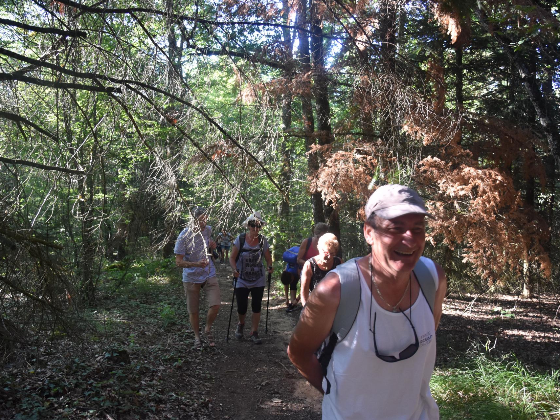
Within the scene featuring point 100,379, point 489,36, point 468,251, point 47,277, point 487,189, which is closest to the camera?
point 47,277

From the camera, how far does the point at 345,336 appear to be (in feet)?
6.68

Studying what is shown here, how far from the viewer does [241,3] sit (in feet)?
20.0

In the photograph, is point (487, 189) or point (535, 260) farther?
point (535, 260)

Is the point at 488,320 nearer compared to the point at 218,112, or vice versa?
the point at 218,112

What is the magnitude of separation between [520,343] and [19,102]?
9.57m

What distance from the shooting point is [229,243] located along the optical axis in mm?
24141

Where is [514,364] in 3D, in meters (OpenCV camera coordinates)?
(3.54, 2.34, 6.58)

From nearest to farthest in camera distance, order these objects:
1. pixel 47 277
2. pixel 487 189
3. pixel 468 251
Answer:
pixel 47 277, pixel 487 189, pixel 468 251

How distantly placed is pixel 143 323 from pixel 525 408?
20.8 ft

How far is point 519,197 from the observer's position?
742 cm

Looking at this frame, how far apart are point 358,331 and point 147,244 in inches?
428

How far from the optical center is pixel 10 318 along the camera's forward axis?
4099 mm

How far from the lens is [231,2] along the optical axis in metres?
5.77

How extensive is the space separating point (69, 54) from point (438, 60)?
711 cm

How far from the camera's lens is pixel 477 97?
36.9 ft

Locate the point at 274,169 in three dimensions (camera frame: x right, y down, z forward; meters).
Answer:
(-0.10, -0.67, 7.20)

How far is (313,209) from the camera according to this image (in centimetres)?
1191

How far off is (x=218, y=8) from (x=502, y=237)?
18.0ft

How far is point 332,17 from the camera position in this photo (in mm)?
6227

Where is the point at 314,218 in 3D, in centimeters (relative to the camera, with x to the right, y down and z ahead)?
(95, 23, 1195)

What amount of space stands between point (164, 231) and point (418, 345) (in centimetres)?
400

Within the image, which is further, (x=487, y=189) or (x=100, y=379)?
(x=487, y=189)
